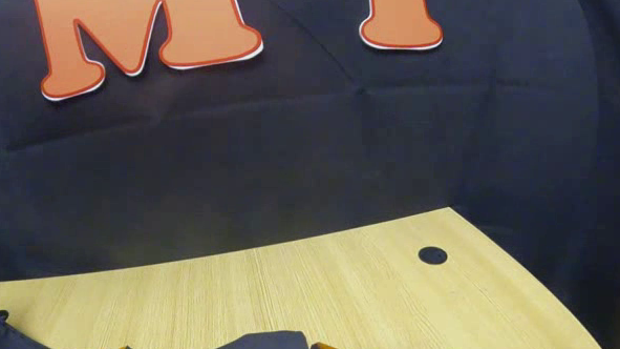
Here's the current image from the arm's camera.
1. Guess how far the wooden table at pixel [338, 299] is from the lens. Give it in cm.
46.6 centimeters
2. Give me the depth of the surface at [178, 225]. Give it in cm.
56.1 centimeters
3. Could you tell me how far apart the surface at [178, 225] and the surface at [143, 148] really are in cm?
17.3 centimeters
